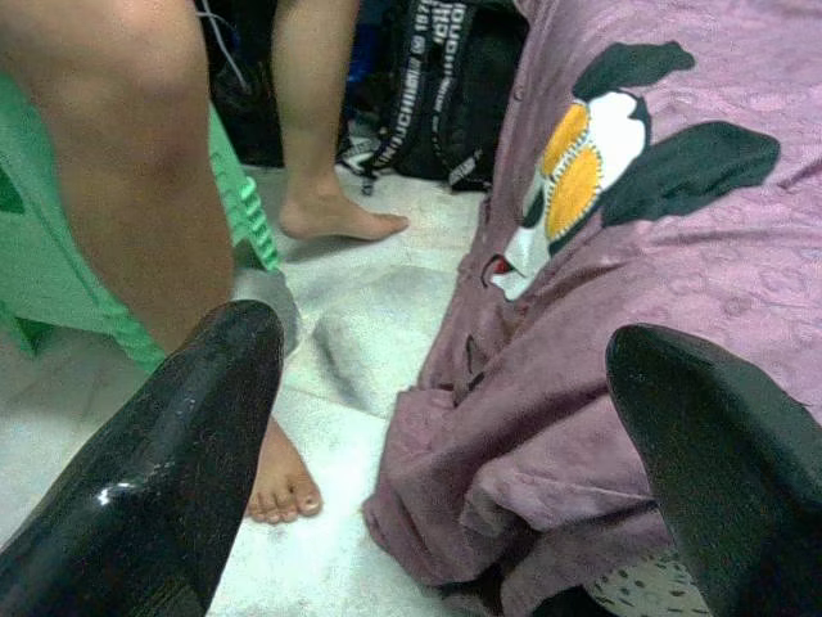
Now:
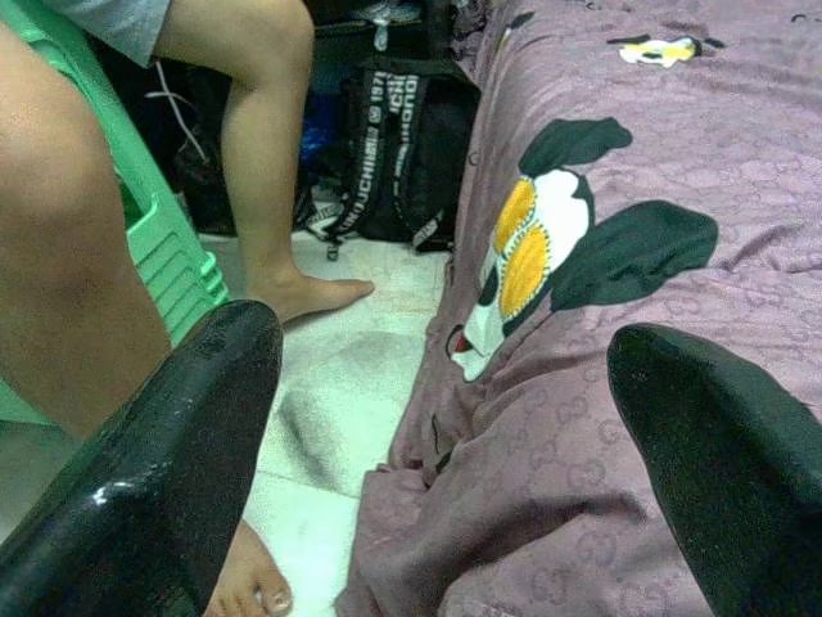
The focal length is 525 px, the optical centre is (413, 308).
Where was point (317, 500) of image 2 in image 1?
[348, 418]
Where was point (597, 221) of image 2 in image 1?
[654, 141]
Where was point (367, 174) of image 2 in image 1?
[407, 107]
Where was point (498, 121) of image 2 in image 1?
[550, 50]
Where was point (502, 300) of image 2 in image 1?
[549, 221]
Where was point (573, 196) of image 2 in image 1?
[630, 117]
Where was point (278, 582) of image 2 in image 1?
[309, 487]
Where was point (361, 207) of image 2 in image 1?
[398, 142]
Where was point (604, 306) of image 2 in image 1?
[654, 220]
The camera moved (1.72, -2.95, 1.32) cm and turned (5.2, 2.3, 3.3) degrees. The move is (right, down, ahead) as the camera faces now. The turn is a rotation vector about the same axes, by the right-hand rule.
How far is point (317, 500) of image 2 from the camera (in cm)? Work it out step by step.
In image 1: (348, 418)
Lens distortion: small
With the camera's turn undone = (348, 418) rotated by (-5.2, -2.3, -3.3) degrees = (333, 474)
Parallax in y = 474 − 500 = -26 px
Pixels from centre = 474 − 308 = 166 px
Depth = (focal length × move down − pixels from centre × move ahead) / parallax = (525 × (-2.95) − 166 × 1.32) / (-26) = (-1548.75 − 219.12) / (-26) = -1767.87 / (-26) = 68.0 cm
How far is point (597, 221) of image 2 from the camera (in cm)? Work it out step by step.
In image 1: (654, 141)
Lens distortion: small
With the camera's turn undone = (654, 141) rotated by (-5.2, -2.3, -3.3) degrees = (615, 182)
Parallax in y = 182 − 221 = -39 px
Pixels from centre = 182 − 308 = -126 px
Depth = (focal length × move down − pixels from centre × move ahead) / parallax = (525 × (-2.95) − (-126) × 1.32) / (-39) = (-1548.75 − (-166.32)) / (-39) = -1382.43 / (-39) = 35.4 cm
